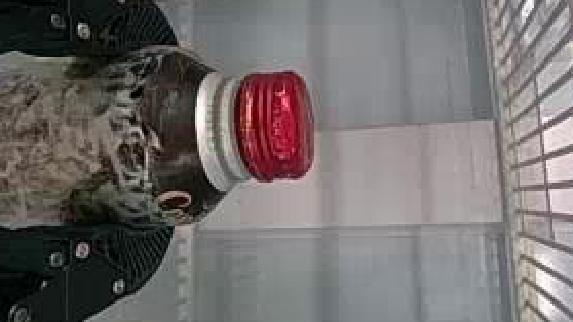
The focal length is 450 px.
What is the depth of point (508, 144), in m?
0.347
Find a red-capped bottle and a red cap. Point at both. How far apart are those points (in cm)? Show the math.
Red-capped bottle: pixel (122, 142), depth ≈ 12.8 cm
Red cap: pixel (282, 140), depth ≈ 12.7 cm
Offset in the image plane ≈ 4.6 cm
Depth offset = 12.8 - 12.7 = 0.1 cm
Straight-line distance = sqrt(offset in the image plane^2 + depth offset^2) = sqrt(4.6^2 + 0.1^2) = 4.6 cm
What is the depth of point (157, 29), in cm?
16.2
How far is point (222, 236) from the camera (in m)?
0.417
